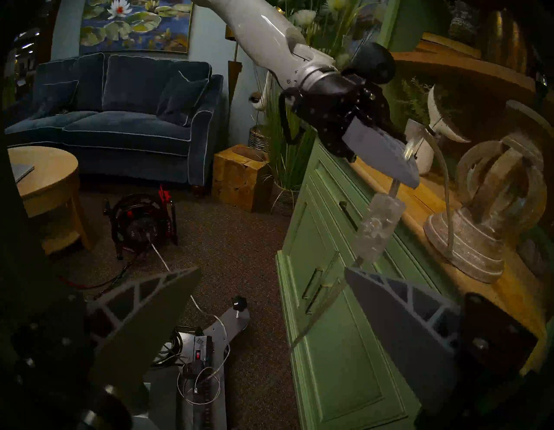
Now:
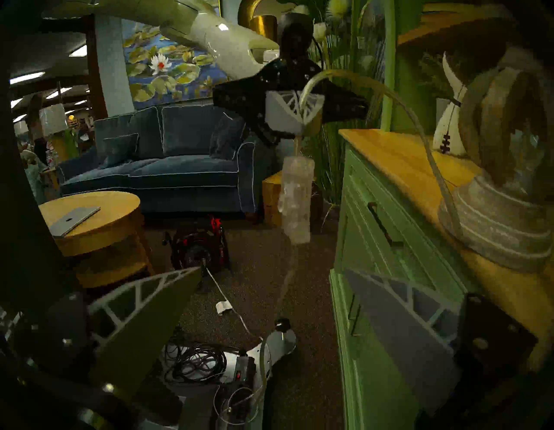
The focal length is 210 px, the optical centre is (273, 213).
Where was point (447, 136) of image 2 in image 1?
[414, 157]
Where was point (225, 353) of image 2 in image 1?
[180, 333]
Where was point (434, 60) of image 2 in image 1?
[419, 87]
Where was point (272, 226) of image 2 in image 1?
[219, 201]
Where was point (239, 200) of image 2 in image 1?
[187, 171]
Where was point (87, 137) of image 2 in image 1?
[23, 82]
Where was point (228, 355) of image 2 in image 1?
[183, 335]
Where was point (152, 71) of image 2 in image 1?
[109, 15]
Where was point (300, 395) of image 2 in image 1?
[253, 368]
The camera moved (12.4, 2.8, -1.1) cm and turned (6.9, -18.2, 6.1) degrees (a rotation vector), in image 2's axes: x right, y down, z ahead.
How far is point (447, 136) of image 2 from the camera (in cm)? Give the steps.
Match in image 1: (414, 157)
Lens distortion: too large to triangulate
Depth ≈ 41.9 cm
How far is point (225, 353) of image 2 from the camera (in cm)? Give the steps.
Match in image 1: (180, 333)
Lens distortion: too large to triangulate
Depth ≈ 74.6 cm
